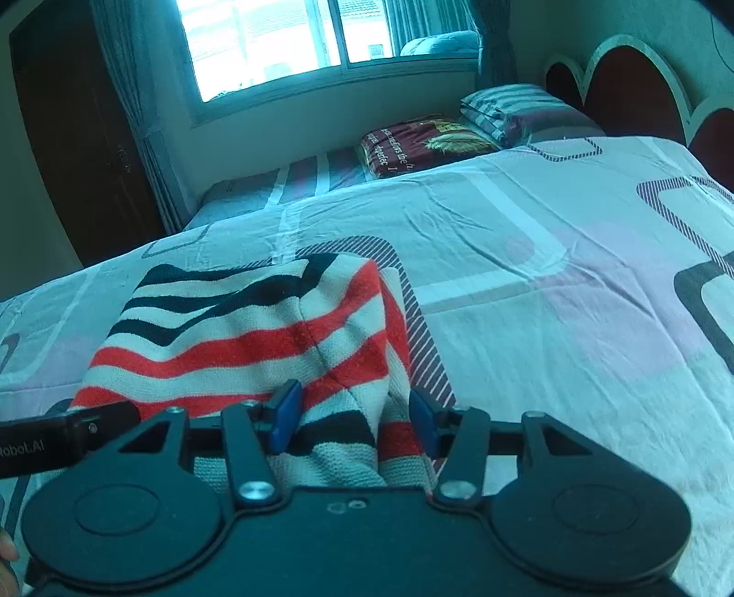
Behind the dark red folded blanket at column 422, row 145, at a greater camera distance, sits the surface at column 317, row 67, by 16.0 inches.
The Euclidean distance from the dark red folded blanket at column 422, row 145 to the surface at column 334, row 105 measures 28.7 inches.
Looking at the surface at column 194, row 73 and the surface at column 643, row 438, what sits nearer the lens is the surface at column 643, row 438.
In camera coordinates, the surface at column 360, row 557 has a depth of 1.7 inches.
